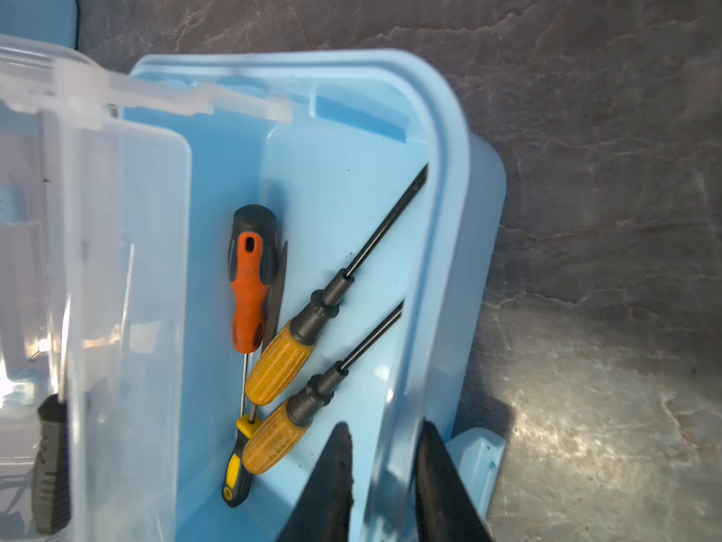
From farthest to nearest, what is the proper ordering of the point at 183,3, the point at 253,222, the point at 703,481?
the point at 183,3
the point at 253,222
the point at 703,481

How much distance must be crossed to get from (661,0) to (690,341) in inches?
3.78

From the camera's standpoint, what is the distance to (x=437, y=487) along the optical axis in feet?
0.25

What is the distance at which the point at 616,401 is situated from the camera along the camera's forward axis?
11.7cm

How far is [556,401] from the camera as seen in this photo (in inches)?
5.04

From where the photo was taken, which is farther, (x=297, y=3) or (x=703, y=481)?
(x=297, y=3)

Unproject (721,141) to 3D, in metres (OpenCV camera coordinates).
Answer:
(0.103, -0.034, 0.092)

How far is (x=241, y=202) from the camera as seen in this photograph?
0.599 ft

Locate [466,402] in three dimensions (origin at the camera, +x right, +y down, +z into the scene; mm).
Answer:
(46, 52, 149)

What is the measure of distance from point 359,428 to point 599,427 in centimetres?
9.9

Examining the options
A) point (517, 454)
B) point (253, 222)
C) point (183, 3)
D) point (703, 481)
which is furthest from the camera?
point (183, 3)

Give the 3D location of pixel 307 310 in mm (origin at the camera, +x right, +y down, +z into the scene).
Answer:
(-25, 17, 168)

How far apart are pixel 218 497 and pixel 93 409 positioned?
13.8cm

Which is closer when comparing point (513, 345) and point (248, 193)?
point (513, 345)

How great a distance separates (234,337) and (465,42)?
0.565ft

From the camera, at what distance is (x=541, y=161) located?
0.12 meters

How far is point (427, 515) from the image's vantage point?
7.4cm

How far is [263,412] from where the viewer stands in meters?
0.21

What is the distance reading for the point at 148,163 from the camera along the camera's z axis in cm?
9.6

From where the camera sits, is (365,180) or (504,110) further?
(365,180)

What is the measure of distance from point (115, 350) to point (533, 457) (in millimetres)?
149

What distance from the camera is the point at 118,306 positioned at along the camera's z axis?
10.2 centimetres

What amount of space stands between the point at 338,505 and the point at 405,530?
0.02m
